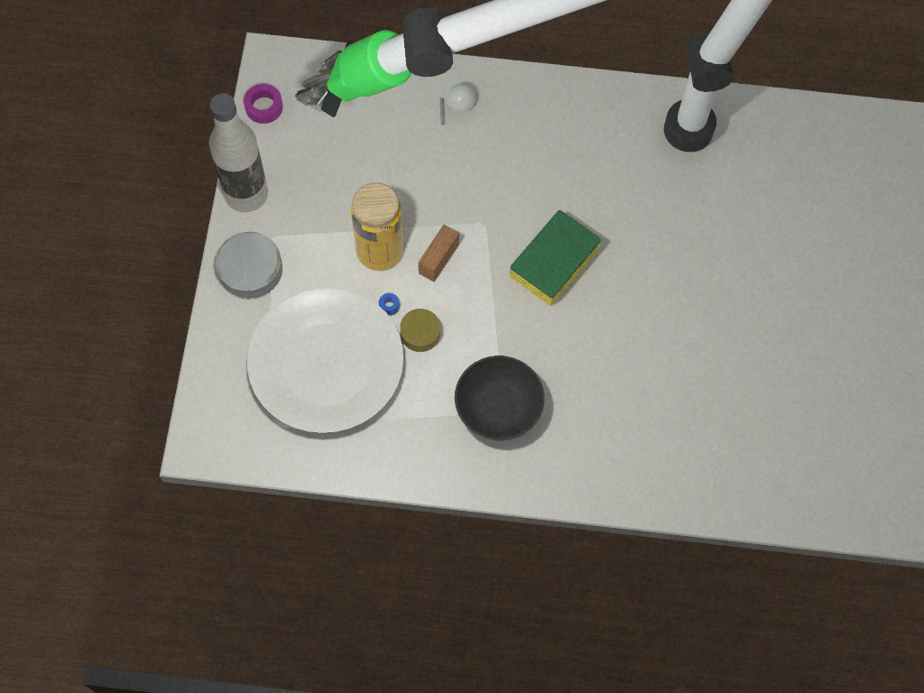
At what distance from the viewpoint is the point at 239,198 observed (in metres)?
1.943

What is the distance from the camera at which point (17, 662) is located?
8.745 feet

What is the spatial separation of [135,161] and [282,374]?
51.58 inches

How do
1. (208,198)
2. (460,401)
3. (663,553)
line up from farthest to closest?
(208,198), (663,553), (460,401)

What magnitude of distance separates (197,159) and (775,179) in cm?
144.0

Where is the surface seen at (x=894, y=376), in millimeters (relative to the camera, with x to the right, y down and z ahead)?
(562, 39, 1904)

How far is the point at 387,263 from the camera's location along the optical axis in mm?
1929

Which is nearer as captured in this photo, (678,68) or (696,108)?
(696,108)

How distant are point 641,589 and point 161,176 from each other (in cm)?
128.5

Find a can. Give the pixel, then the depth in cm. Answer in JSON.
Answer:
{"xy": [249, 264], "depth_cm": 191.2}

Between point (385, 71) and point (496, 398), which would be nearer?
point (385, 71)

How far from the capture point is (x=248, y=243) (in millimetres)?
1924

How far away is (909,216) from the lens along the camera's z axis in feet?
6.530

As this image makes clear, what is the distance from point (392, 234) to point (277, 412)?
268mm

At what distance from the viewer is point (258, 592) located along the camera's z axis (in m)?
2.718

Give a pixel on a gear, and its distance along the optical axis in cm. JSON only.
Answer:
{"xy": [392, 300], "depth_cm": 192.4}

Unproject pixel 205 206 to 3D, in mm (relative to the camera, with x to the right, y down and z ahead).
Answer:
(-527, -288, 3011)

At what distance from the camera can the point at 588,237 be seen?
1.938 m

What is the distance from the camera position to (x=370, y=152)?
79.35 inches
